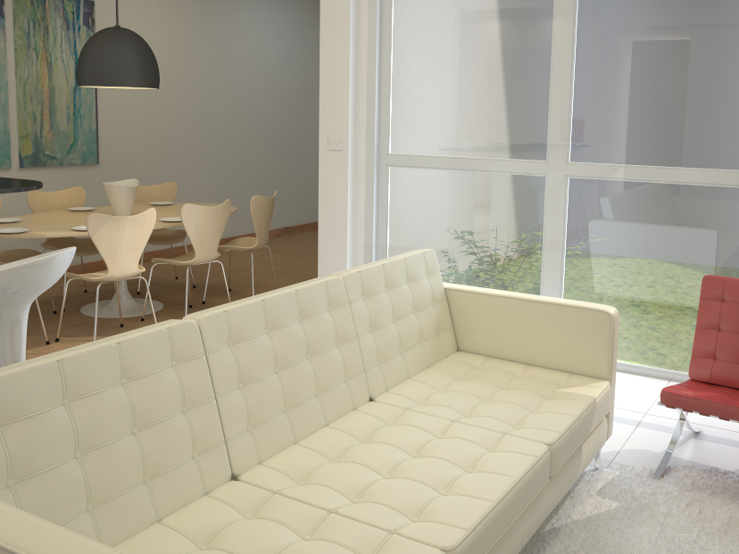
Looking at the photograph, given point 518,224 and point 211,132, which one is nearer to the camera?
point 518,224

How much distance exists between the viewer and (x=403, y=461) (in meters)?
2.58

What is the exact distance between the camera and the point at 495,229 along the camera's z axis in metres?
5.18

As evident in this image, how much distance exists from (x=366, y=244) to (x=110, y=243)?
1725mm

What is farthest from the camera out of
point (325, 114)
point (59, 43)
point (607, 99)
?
point (59, 43)

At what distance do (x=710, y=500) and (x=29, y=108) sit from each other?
6.08m

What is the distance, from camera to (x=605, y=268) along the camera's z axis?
484 cm

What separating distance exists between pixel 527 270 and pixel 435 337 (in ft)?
5.68

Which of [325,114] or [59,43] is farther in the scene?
[59,43]

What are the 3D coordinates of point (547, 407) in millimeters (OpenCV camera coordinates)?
(690, 502, 3075)

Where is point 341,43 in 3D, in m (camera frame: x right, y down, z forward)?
(-0.20, -1.62, 5.39)

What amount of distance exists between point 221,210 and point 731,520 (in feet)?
13.0

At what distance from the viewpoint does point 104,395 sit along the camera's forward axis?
2.10 m

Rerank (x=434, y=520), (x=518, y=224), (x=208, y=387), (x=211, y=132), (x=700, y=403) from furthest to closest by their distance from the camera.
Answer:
(x=211, y=132)
(x=518, y=224)
(x=700, y=403)
(x=208, y=387)
(x=434, y=520)

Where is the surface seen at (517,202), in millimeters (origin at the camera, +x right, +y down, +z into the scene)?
(958, -486, 5071)

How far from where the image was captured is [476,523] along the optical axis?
221cm

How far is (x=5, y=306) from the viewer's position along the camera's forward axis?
2989 millimetres

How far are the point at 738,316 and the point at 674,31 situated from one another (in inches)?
69.3

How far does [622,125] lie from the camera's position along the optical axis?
15.2ft

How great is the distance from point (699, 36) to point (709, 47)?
87 millimetres

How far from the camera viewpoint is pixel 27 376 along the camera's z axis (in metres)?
1.93

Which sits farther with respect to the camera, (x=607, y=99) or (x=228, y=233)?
(x=228, y=233)

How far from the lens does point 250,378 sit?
2561 mm
